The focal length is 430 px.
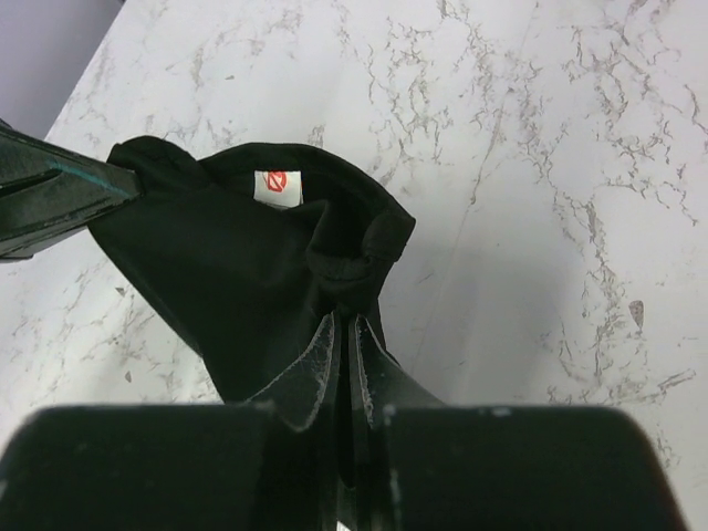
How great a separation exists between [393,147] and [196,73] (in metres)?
0.29

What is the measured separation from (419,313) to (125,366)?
267mm

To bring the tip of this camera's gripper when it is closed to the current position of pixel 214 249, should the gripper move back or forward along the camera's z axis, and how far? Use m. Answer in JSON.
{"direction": "forward", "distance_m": 0.052}

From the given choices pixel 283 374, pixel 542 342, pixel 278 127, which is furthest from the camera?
pixel 278 127

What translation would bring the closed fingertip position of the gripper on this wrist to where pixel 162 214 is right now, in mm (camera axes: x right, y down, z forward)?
(-92, -47, 63)

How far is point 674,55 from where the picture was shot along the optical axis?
0.28 m

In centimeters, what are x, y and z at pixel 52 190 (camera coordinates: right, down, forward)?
(-14.0, -3.6, 20.1)

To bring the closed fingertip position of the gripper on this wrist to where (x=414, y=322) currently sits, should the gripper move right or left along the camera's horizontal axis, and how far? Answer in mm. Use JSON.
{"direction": "right", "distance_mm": 44}

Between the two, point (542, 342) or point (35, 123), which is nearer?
point (542, 342)

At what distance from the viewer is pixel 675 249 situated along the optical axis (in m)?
0.24

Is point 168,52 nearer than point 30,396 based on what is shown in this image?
No

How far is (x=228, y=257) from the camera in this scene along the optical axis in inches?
7.78

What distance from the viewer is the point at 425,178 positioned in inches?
12.79

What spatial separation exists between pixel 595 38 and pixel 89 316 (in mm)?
497

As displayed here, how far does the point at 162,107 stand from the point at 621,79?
1.488 feet

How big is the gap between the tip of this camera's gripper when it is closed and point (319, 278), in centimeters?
1.9

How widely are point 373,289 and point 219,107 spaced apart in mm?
382

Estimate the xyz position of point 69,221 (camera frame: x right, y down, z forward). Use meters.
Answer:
(-0.134, -0.021, 0.203)

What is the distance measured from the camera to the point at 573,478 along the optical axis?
3.0 cm

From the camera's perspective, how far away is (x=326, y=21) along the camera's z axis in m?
0.43

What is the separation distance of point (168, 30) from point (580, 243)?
55.4 centimetres

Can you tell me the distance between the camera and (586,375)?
24.0 centimetres

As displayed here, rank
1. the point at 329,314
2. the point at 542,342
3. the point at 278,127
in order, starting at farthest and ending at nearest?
the point at 278,127
the point at 542,342
the point at 329,314

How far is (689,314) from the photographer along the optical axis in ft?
0.76

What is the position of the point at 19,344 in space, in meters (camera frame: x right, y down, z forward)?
(-0.349, 0.082, 0.449)

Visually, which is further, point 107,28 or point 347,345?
point 107,28

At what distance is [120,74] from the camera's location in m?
0.56
